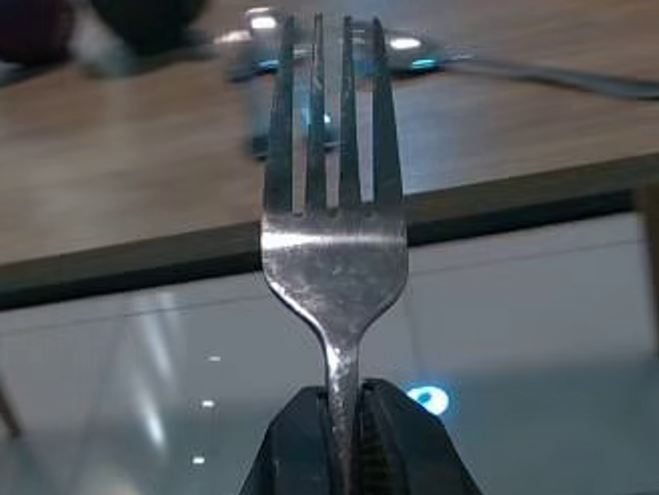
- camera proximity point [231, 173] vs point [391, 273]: point [391, 273]
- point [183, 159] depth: 38.7 cm
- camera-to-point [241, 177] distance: 36.2 cm
